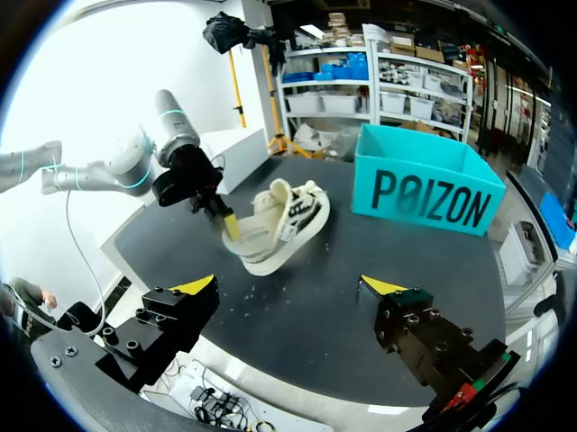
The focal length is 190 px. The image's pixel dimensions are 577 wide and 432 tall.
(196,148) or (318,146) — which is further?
(318,146)

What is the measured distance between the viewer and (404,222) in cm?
40.1

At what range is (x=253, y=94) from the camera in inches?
81.32

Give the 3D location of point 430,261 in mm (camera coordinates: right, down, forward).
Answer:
(290, 99, 307)

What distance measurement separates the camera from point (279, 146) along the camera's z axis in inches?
94.03

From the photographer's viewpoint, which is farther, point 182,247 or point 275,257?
point 182,247

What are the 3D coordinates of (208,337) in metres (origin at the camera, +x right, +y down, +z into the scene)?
(-0.141, 0.216, 0.258)

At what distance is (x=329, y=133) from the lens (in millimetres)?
2309

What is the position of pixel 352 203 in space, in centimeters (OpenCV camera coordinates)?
(15.1, -2.4, 44.2)

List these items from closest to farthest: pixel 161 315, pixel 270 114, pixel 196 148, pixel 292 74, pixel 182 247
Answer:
pixel 161 315 → pixel 196 148 → pixel 182 247 → pixel 292 74 → pixel 270 114

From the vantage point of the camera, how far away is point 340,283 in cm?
31.6

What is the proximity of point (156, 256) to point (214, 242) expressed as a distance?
0.620ft

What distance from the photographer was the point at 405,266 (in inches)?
12.39

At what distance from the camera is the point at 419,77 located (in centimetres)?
128.6

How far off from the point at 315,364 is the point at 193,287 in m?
0.240

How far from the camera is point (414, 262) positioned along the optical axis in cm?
31.7

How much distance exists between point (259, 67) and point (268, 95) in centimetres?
42.9

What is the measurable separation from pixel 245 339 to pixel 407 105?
2453 millimetres

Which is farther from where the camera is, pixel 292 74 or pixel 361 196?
pixel 292 74

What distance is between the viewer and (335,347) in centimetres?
22.9

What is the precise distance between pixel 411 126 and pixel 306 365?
201.9 cm

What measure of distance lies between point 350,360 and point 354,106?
7.701ft

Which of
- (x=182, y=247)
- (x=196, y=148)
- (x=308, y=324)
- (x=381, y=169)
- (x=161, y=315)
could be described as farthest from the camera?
(x=182, y=247)
